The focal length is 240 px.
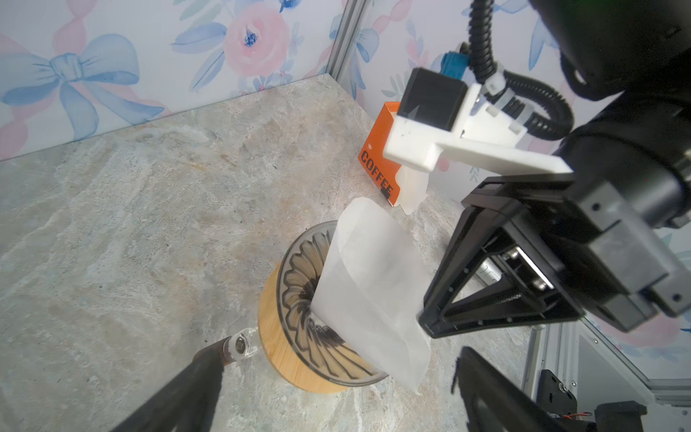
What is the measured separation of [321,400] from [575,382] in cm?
50.1

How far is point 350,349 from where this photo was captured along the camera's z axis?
0.194m

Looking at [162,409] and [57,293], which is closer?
[162,409]

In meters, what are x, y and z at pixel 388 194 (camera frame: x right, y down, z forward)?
(0.097, -0.049, 0.482)

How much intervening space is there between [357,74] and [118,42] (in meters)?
0.485

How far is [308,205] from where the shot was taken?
0.416 meters

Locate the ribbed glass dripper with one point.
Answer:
(298,287)

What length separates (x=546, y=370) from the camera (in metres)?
0.439

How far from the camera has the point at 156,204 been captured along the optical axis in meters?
0.324

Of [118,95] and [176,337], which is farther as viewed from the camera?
[118,95]

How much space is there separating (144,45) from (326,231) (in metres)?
0.360

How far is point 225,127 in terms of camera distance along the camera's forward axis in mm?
424

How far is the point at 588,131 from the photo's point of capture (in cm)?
12.8

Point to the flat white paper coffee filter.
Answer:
(370, 284)

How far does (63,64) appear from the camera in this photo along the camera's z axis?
0.279 metres

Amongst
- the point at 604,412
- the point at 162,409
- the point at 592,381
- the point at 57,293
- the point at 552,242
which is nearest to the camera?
the point at 162,409

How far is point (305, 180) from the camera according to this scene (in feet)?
1.437

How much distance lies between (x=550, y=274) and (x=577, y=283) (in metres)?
0.011

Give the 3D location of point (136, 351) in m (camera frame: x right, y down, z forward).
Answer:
(-0.211, 0.127, 0.251)
